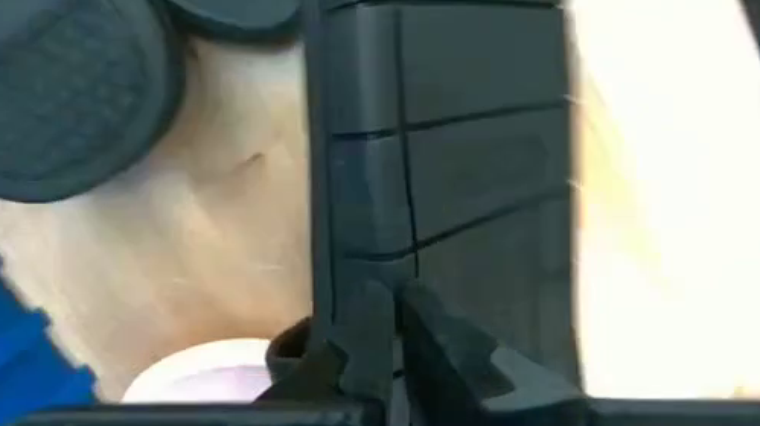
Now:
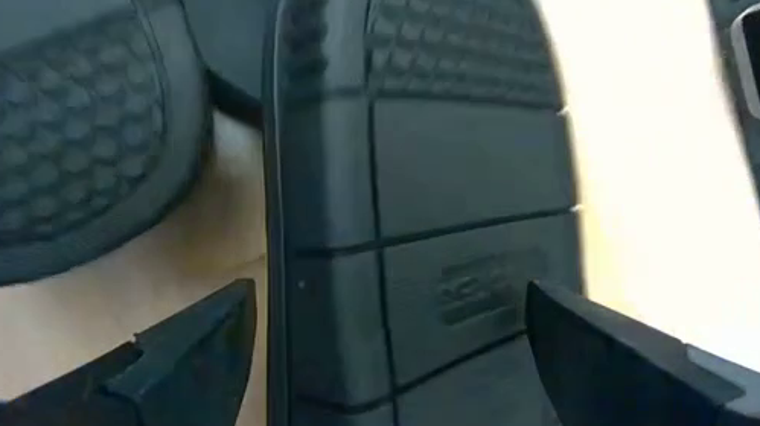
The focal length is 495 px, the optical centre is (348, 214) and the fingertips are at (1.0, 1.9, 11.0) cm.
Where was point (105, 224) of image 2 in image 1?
[120, 146]
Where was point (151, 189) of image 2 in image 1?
[142, 115]
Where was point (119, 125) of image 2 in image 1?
[107, 71]
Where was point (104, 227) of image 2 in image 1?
[116, 149]
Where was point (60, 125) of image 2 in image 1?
[67, 80]
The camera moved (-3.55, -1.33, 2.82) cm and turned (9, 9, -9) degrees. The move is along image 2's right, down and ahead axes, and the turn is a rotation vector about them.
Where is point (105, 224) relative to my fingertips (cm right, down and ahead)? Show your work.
In image 1: (120, 146)
Lens distortion: small
Without the rotation = (120, 146) rotated by (-9, -9, 9) degrees = (31, 178)
Disparity in x = 31 - 105 = -74 px
Pixels from centre = 31 - 348 = -317 px
Depth = (focal length * move right - pixels from centre * move ahead) / disparity = (495 * (-3.55) - (-317) * 2.82) / (-74) = (-1757.25 - (-893.94)) / (-74) = -863.31 / (-74) = 11.7 cm
Right of the camera = (x - centre x) * depth / focal length = (105 - 348) * 11.7 / 495 = -5.7 cm
Down from the camera = (y - centre y) * depth / focal length = (224 - 214) * 11.7 / 495 = 0.2 cm
Offset = (right, down, depth) - fingertips = (-5.7, 0.2, 11.7) - (1.0, 1.9, 11.0) = (-6.7, -1.7, 0.7) cm
Between the fingers? no
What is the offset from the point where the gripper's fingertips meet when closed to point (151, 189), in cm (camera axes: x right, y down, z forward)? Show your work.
In image 1: (142, 115)
Lens distortion: small
Without the rotation = (142, 115) rotated by (-9, -9, 9) degrees = (64, 150)
Disparity in x = 64 - 151 = -87 px
Pixels from centre = 64 - 348 = -284 px
Depth = (focal length * move right - pixels from centre * move ahead) / disparity = (495 * (-3.55) - (-284) * 2.82) / (-87) = (-1757.25 - (-800.88)) / (-87) = -956.37 / (-87) = 11.0 cm
Right of the camera = (x - centre x) * depth / focal length = (151 - 348) * 11.0 / 495 = -4.4 cm
Down from the camera = (y - centre y) * depth / focal length = (189 - 214) * 11.0 / 495 = -0.6 cm
Offset = (right, down, depth) - fingertips = (-4.4, -0.6, 11.0) - (1.0, 1.9, 11.0) = (-5.4, -2.5, 0.0) cm
Between the fingers? no
